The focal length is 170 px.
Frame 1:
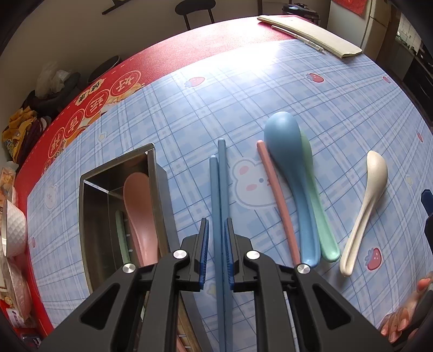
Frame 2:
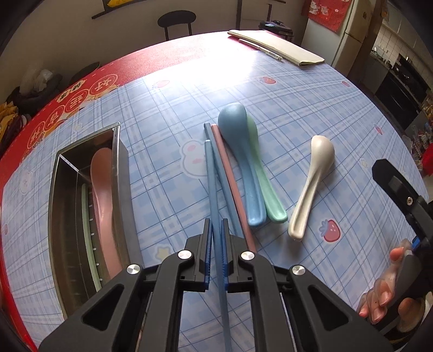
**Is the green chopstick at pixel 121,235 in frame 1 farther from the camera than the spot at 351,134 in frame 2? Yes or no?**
No.

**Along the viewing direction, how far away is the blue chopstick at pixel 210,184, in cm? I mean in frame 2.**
15.5

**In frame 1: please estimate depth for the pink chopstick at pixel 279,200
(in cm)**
13.3

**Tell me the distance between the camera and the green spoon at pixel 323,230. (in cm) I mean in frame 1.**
11.3

